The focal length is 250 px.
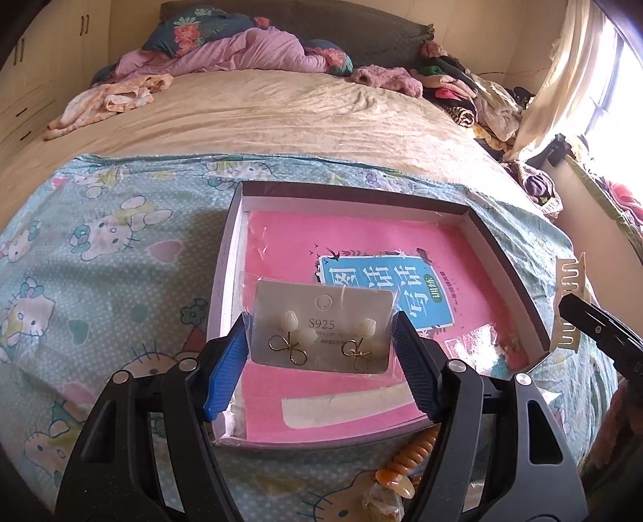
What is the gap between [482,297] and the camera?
23.5 cm

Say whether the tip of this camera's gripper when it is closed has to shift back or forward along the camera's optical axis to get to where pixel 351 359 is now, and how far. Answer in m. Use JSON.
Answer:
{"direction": "back", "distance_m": 0.029}

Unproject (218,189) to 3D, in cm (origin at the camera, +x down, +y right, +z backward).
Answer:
(-7.9, -12.1, -26.9)

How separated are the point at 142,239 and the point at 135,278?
0.045 meters

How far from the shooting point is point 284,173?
316mm

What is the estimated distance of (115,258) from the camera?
0.175 meters

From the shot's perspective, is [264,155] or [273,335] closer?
[273,335]

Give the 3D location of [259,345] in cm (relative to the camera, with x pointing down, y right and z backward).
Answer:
(3.9, -2.7, -10.2)

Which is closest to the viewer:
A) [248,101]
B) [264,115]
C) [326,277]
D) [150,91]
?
[326,277]

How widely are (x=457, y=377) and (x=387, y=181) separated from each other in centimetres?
33.4

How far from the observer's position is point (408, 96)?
109.4 cm

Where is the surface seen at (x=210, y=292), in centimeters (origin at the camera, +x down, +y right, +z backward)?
(2.9, -8.9, -18.4)

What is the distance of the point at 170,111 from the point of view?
45.9 centimetres

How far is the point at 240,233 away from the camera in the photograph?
23.1 centimetres

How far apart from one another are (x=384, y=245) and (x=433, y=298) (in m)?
0.077

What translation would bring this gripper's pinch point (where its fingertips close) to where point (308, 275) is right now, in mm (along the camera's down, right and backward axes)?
(-18, -11, -84)

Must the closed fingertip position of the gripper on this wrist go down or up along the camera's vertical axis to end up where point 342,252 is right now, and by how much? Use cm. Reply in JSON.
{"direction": "up", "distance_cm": 3.8}

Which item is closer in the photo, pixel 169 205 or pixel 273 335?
pixel 273 335

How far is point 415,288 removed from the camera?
0.223m

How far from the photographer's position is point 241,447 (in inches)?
3.57

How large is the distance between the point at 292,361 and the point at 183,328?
0.363ft

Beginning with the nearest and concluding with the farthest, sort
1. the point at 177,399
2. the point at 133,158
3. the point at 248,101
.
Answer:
the point at 177,399 < the point at 133,158 < the point at 248,101

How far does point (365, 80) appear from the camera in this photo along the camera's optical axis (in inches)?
41.15

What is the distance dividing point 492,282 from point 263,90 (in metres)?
0.816

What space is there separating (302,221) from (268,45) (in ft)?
4.055

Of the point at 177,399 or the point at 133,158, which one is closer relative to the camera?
the point at 177,399

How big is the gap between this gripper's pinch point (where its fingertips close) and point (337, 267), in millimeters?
101
